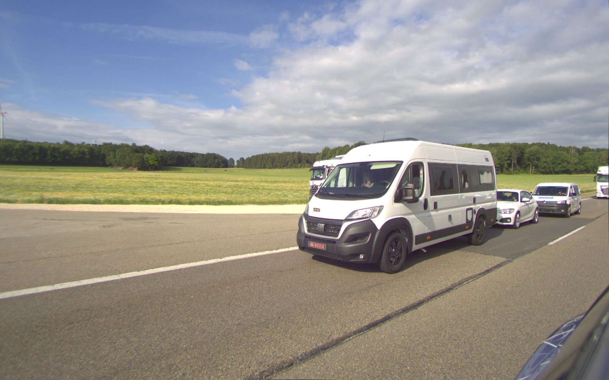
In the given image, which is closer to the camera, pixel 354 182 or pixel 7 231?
pixel 354 182

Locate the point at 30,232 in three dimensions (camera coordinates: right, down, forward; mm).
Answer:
(-8517, 1396, 9933)

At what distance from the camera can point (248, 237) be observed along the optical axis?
28.9 ft

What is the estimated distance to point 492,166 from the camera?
28.4 feet

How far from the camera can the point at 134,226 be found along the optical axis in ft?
37.3

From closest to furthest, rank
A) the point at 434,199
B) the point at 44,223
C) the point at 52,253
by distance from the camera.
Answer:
the point at 434,199, the point at 52,253, the point at 44,223

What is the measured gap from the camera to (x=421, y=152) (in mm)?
6250

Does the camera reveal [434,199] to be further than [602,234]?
No

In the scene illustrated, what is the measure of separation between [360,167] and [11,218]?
50.5 ft

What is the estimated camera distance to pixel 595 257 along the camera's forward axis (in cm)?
669

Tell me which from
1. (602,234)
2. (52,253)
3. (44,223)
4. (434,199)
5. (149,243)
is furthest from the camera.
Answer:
(44,223)

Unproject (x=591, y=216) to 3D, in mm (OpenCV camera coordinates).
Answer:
(14659, 1439, 15879)

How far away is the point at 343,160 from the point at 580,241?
7185 mm

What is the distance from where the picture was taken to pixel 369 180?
7.24 m

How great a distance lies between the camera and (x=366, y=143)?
766 centimetres

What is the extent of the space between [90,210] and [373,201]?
710 inches

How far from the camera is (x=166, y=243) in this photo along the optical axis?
26.7 ft

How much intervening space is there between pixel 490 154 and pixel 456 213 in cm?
282

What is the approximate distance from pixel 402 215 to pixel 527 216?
9.30 m

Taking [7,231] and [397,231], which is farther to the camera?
[7,231]

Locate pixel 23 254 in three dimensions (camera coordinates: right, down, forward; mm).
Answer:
(-5892, 1405, 6701)

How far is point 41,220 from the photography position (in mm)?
13123

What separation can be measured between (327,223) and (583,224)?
1230cm
